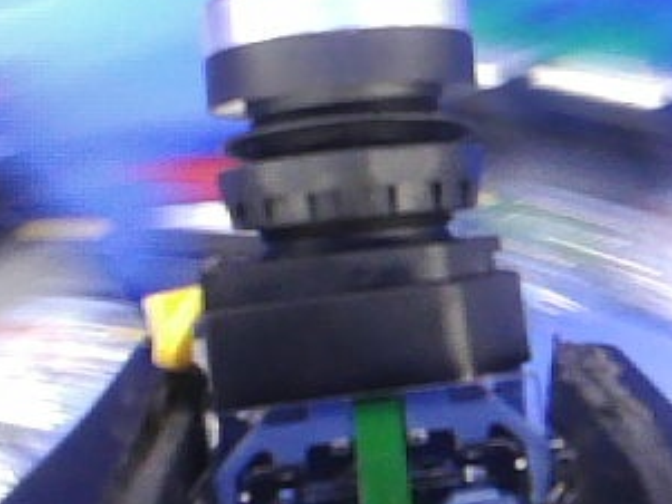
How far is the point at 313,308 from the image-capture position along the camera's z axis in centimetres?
9.7

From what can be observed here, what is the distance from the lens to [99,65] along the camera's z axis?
295 mm

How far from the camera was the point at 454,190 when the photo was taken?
10.2 cm

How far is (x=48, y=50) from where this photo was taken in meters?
0.29

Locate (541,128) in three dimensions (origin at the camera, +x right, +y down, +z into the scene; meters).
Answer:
(0.053, -0.032, 0.278)

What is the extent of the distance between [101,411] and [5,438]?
175mm

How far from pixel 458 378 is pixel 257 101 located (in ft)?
0.10

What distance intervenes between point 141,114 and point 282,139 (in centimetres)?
20.3

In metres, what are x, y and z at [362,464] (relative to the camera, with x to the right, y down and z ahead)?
(0.002, 0.019, 0.098)

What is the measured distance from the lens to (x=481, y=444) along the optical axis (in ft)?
0.33

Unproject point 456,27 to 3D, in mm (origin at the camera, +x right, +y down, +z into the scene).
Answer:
(11, -21, 102)

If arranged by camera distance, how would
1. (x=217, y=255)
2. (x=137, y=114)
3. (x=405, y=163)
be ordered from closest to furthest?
(x=405, y=163) < (x=217, y=255) < (x=137, y=114)

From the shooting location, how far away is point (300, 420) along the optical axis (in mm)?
99

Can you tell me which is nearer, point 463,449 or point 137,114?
point 463,449

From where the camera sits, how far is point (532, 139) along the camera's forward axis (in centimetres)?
27.8

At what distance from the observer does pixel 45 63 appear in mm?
294

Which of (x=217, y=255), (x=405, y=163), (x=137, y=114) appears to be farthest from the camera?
(x=137, y=114)

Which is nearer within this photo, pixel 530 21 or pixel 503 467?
pixel 503 467

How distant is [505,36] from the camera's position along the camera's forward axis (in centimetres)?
28.0

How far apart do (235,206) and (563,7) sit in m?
0.20

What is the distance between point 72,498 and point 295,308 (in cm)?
2.5

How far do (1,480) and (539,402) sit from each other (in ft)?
0.62

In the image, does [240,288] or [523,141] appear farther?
[523,141]
